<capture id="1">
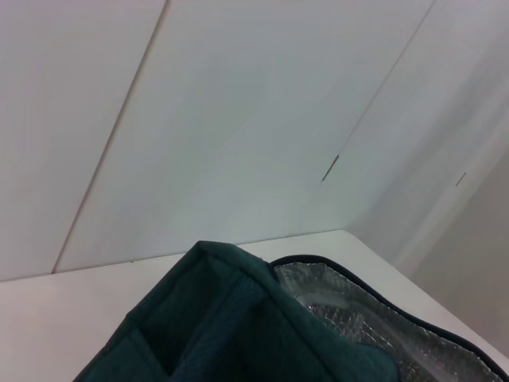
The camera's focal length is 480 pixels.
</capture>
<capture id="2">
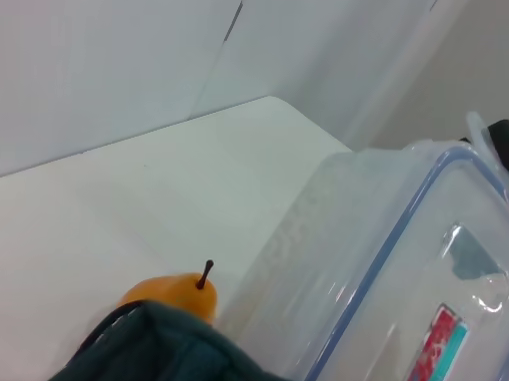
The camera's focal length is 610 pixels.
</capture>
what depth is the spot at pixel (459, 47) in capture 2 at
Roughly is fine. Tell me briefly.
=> About 1606 mm from the camera.
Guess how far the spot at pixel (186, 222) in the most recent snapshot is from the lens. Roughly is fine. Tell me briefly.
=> 558 mm from the camera.
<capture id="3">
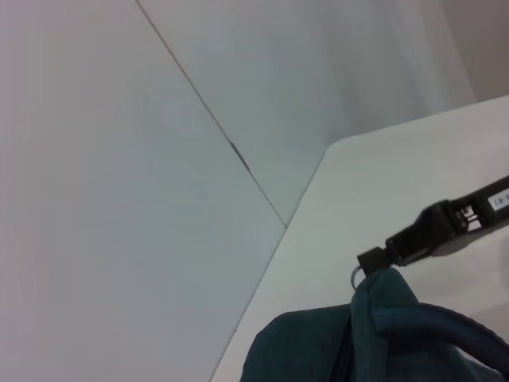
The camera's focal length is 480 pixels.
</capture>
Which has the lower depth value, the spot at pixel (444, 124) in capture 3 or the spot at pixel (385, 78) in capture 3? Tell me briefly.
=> That's the spot at pixel (444, 124) in capture 3.
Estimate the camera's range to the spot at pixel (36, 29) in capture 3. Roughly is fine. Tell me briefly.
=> Roughly 419 mm.
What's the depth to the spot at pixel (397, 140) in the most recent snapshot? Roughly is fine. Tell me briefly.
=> 694 mm.
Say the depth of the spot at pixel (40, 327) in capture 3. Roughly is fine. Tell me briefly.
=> 383 mm, roughly.
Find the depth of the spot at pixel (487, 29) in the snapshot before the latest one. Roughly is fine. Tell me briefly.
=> Its depth is about 1569 mm.
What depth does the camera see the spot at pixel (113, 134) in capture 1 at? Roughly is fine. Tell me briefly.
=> The spot at pixel (113, 134) in capture 1 sits about 365 mm away.
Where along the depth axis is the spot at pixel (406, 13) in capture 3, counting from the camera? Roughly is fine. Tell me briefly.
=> Around 1177 mm.
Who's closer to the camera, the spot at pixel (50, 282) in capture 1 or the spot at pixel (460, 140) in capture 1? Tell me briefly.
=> The spot at pixel (50, 282) in capture 1 is nearer the lens.
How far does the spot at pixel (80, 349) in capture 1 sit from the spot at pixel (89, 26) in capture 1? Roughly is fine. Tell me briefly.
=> I get 231 mm.
